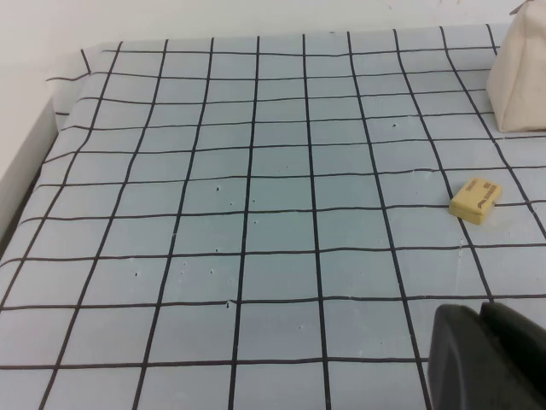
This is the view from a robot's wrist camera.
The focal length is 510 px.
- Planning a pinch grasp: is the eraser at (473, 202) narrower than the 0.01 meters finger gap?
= No
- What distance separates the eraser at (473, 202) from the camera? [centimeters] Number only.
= 35.0
